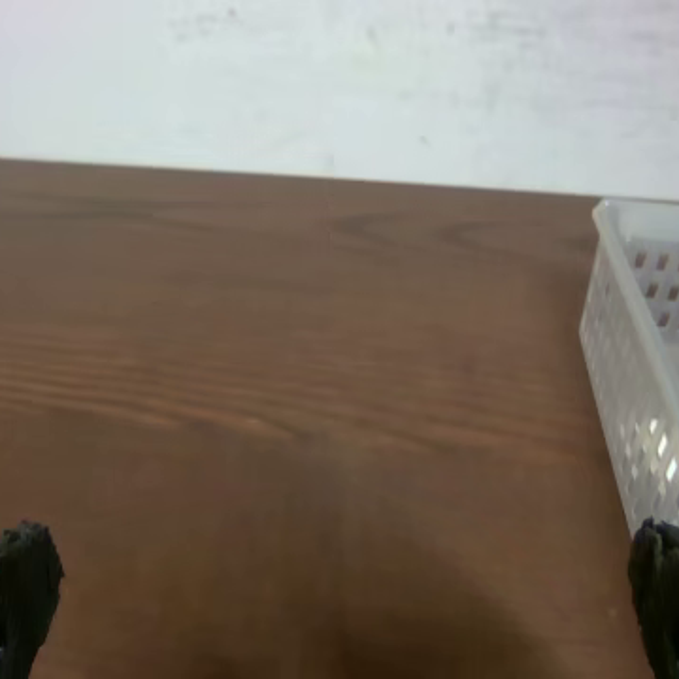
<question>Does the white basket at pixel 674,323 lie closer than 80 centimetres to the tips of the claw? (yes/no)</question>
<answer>Yes</answer>
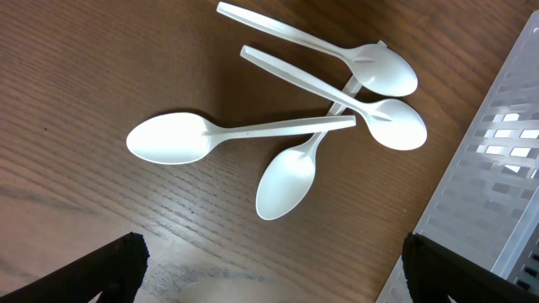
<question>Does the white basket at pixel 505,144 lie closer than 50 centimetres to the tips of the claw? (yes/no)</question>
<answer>Yes</answer>
